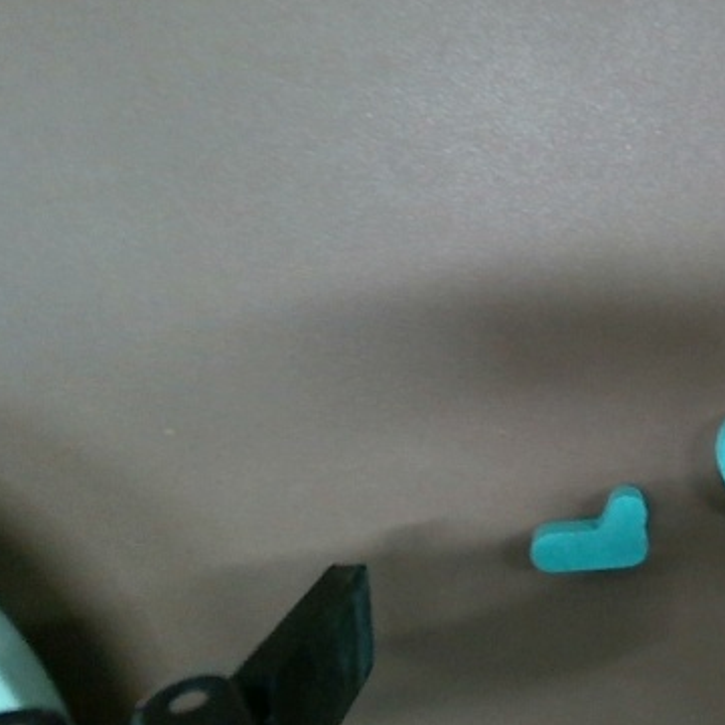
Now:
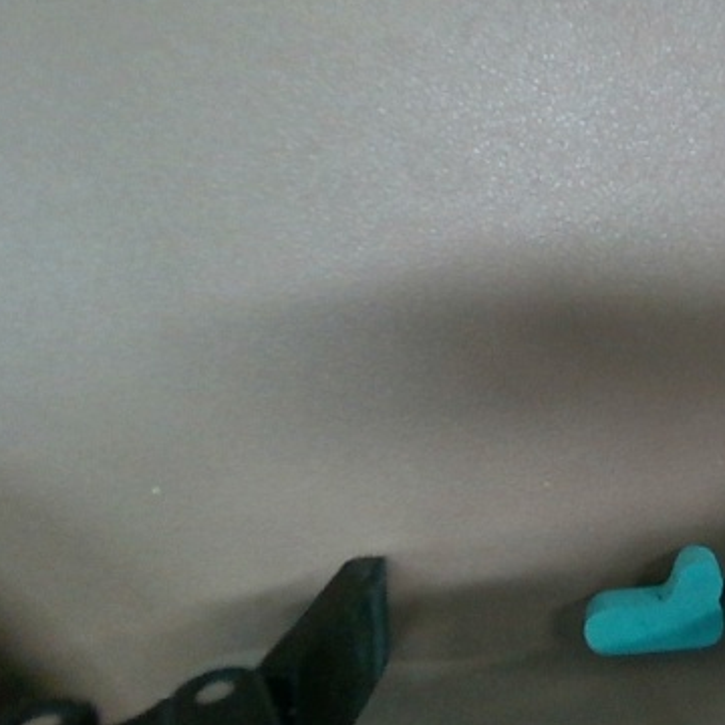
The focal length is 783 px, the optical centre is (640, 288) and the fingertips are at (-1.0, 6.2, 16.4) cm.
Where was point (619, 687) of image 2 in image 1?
[560, 593]
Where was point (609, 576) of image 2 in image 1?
[551, 508]
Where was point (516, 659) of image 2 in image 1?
[474, 578]
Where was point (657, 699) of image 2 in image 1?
[592, 603]
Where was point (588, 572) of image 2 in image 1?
[534, 505]
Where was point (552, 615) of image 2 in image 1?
[504, 540]
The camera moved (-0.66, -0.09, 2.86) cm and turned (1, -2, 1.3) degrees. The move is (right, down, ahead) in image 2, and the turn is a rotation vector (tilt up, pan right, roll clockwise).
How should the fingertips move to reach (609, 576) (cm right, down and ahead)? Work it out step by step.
In image 1: (551, 508)
Lens distortion: small
With the camera's turn undone = (551, 508) rotated by (-1, 2, -1.3) degrees = (583, 524)
Shift in y = 524 - 576 = -52 px
Pixels from centre = 524 - 288 = 236 px
Depth = (focal length * move down - pixels from centre * move ahead) / shift = (783 * (-0.09) - 236 * 2.86) / (-52) = (-70.47 - 674.96) / (-52) = -745.43 / (-52) = 14.3 cm
Right of the camera = (x - centre x) * depth / focal length = (609 - 640) * 14.3 / 783 = -0.6 cm
Down from the camera = (y - centre y) * depth / focal length = (576 - 288) * 14.3 / 783 = 5.3 cm
Offset = (right, down, depth) - fingertips = (-0.6, 5.3, 14.3) - (-1.0, 6.2, 16.4) = (0.4, -0.9, -2.1) cm
Between the fingers? maybe
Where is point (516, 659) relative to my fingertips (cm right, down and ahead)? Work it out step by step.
In image 1: (474, 578)
Lens distortion: small
With the camera's turn undone = (474, 578) rotated by (-1, 2, -1.3) degrees = (508, 595)
Shift in y = 595 - 659 = -64 px
Pixels from centre = 595 - 288 = 307 px
Depth = (focal length * move down - pixels from centre * move ahead) / shift = (783 * (-0.09) - 307 * 2.86) / (-64) = (-70.47 - 878.02) / (-64) = -948.49 / (-64) = 14.8 cm
Right of the camera = (x - centre x) * depth / focal length = (516 - 640) * 14.8 / 783 = -2.3 cm
Down from the camera = (y - centre y) * depth / focal length = (659 - 288) * 14.8 / 783 = 7.0 cm
Offset = (right, down, depth) - fingertips = (-2.3, 7.0, 14.8) - (-1.0, 6.2, 16.4) = (-1.3, 0.8, -1.6) cm
Between the fingers? yes
